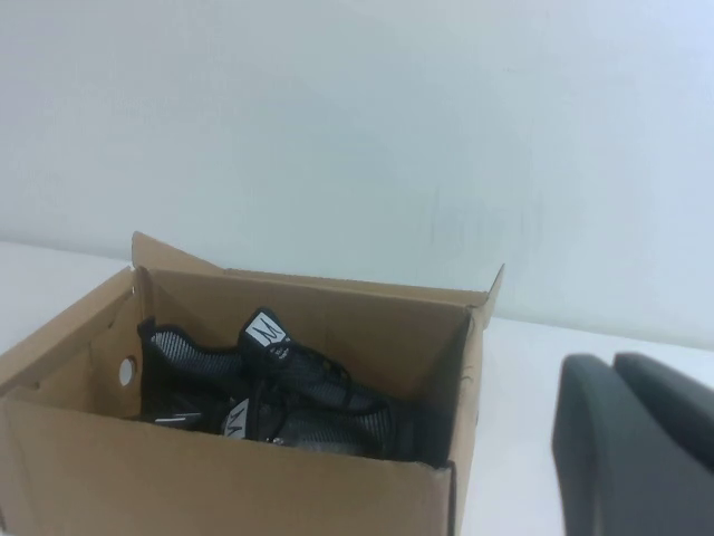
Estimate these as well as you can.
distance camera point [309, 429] 20.6 in
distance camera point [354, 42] 29.6 in
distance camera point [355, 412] 20.6 in
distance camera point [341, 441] 20.5 in
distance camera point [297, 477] 15.8 in
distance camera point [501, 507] 20.3 in
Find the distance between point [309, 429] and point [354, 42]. 17.5 in
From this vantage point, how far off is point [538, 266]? 31.0 in
